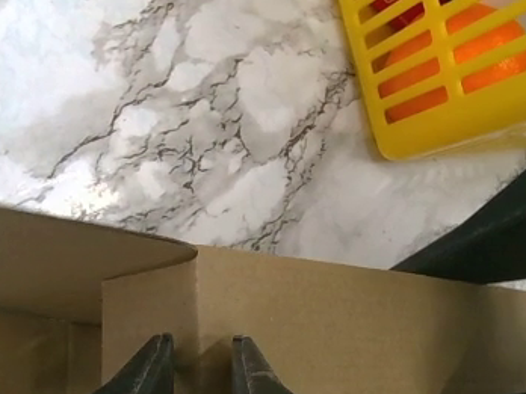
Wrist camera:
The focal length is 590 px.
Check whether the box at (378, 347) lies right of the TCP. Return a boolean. true
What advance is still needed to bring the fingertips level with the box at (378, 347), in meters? about 0.018 meters
